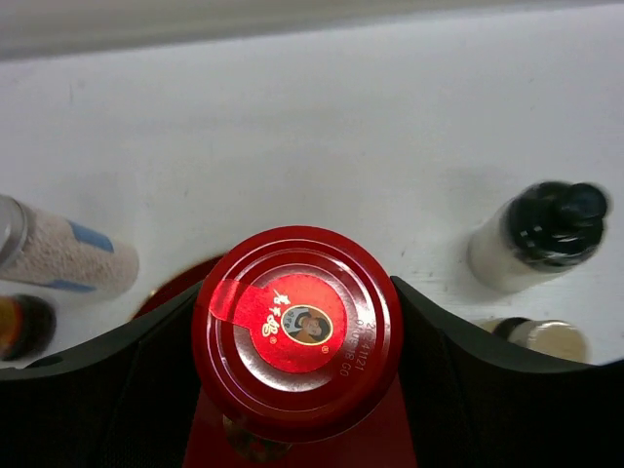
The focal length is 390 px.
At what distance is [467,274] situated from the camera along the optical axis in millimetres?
349

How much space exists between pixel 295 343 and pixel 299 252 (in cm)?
2.6

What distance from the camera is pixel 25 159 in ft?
1.504

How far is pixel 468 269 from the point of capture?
0.350 m

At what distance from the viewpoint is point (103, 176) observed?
1.426ft

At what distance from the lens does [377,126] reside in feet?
1.324

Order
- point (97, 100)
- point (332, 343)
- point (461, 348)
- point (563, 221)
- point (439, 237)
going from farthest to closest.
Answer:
point (97, 100) → point (439, 237) → point (563, 221) → point (332, 343) → point (461, 348)

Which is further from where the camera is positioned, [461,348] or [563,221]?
[563,221]

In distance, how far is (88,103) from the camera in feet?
1.537

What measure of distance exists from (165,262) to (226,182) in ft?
0.344

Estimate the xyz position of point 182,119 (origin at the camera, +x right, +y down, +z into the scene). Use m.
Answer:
(-0.151, -0.136, 0.441)

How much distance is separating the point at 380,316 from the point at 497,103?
1.210 feet

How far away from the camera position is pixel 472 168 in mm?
376

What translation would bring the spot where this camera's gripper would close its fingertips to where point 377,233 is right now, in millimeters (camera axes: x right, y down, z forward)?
(67, -23, 222)

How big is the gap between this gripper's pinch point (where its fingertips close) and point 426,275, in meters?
0.233

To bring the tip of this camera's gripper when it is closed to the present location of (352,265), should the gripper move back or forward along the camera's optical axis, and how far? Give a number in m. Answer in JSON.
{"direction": "back", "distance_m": 0.037}

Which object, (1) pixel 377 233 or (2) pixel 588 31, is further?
(2) pixel 588 31

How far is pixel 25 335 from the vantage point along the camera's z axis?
14.12 inches

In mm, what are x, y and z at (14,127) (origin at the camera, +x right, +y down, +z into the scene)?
(-376, -138, 475)

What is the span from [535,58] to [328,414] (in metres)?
0.448

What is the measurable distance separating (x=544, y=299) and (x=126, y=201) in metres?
0.430

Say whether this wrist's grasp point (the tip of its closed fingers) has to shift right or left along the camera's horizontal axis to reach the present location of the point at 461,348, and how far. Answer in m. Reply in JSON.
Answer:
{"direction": "right", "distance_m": 0.033}

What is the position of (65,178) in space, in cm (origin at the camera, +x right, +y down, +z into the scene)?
(-28.9, -6.8, 44.2)

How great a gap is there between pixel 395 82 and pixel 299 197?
16.5 centimetres

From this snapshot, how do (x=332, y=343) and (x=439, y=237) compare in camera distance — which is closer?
(x=332, y=343)

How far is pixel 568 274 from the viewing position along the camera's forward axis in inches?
13.25

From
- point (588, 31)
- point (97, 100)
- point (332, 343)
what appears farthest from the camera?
point (97, 100)
